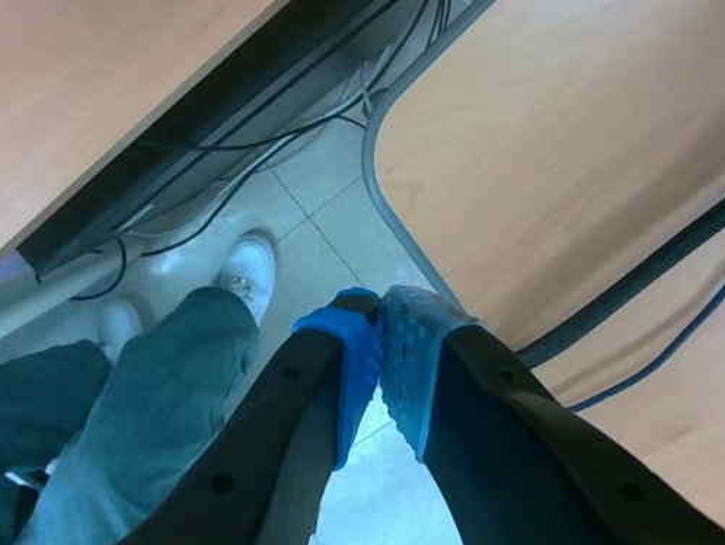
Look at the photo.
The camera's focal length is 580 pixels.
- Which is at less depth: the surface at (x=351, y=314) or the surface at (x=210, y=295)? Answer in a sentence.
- The nearer one is the surface at (x=351, y=314).
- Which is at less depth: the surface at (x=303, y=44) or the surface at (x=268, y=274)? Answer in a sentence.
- The nearer one is the surface at (x=303, y=44).
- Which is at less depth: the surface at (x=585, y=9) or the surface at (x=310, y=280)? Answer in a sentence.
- The nearer one is the surface at (x=585, y=9).
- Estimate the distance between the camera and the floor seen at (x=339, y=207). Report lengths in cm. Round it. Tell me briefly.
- Looks like 112 cm.
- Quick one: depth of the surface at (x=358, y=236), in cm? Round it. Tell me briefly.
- About 114 cm from the camera.
